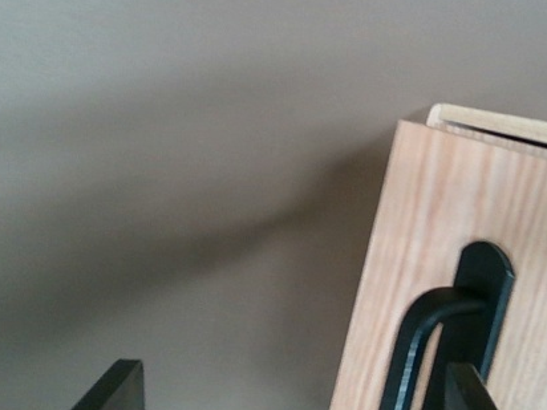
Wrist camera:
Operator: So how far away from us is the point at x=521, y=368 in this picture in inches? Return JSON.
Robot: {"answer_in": 8.7}
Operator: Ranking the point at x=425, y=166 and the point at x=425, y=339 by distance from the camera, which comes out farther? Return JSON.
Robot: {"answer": "point at x=425, y=166"}
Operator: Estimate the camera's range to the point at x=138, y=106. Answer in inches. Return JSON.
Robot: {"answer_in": 14.4}
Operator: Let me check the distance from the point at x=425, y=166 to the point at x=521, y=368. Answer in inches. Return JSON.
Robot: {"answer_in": 4.6}
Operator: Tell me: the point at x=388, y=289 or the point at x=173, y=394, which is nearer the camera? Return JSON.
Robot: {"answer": "point at x=388, y=289"}
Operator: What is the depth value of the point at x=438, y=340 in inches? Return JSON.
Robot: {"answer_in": 10.2}
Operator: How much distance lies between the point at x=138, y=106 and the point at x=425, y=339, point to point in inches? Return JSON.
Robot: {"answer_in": 9.6}
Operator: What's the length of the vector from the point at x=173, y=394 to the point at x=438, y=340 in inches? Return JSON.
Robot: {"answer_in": 10.6}
